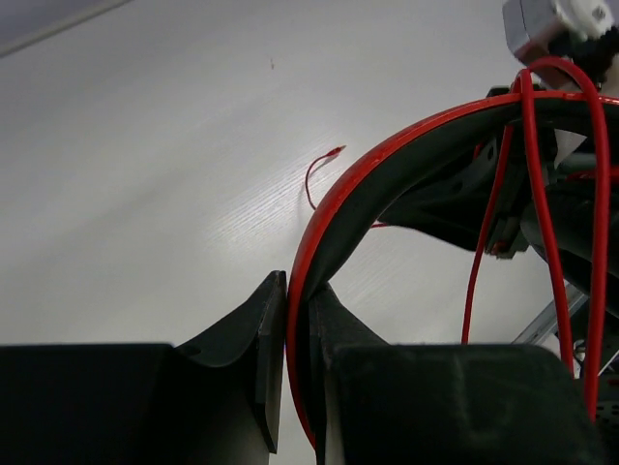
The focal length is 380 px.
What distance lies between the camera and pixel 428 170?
0.389 ft

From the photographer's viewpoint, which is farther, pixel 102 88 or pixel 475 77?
pixel 475 77

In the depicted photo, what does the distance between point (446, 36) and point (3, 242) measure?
683 mm

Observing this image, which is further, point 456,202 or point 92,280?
point 92,280

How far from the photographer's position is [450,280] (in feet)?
1.659

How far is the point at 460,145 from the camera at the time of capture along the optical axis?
11.8 cm

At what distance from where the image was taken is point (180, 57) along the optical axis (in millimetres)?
520

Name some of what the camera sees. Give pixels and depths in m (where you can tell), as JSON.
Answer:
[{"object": "thin red cable", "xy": [538, 194]}, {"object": "red-and-black headband", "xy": [406, 146], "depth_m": 0.114}]

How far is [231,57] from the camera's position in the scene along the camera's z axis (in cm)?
53.2

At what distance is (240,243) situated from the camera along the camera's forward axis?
471 millimetres

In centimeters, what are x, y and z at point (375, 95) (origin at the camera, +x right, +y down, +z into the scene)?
(9.4, -21.0, 55.7)

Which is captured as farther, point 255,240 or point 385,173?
point 255,240

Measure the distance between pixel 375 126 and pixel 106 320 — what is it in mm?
428

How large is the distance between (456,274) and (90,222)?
0.468m

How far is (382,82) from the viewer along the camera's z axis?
1.852 feet

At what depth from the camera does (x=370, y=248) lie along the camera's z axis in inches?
19.60

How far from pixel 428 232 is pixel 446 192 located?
47 mm

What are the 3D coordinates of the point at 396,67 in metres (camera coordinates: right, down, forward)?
(0.128, -0.261, 0.575)
